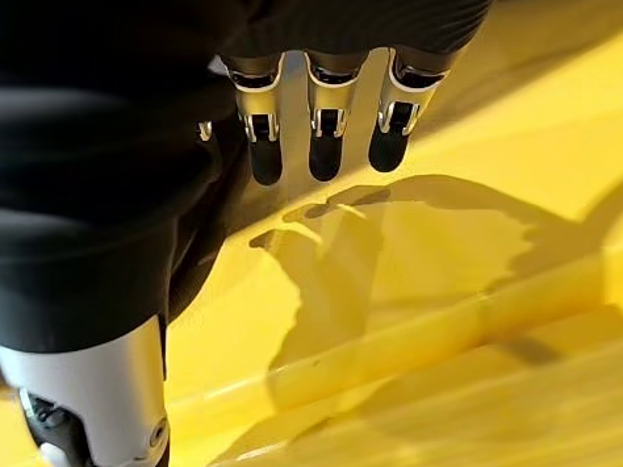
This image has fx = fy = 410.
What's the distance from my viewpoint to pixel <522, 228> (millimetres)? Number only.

150

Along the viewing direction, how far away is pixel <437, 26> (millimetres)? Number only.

86

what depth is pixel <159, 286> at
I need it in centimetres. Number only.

7.1

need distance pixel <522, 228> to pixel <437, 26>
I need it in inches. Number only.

3.6

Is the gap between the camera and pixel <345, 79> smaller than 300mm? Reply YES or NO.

YES.

